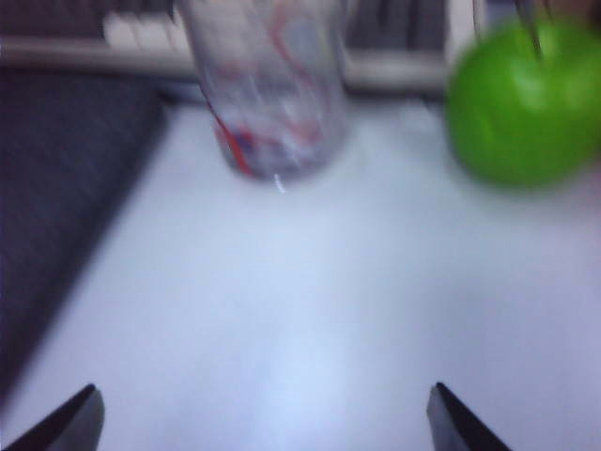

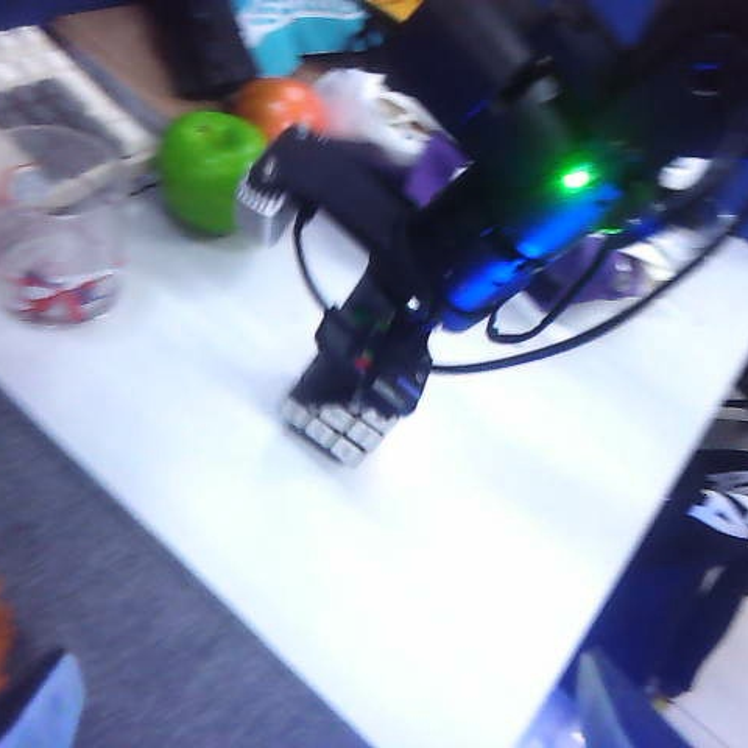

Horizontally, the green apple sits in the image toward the left.
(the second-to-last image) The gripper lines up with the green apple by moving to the right.
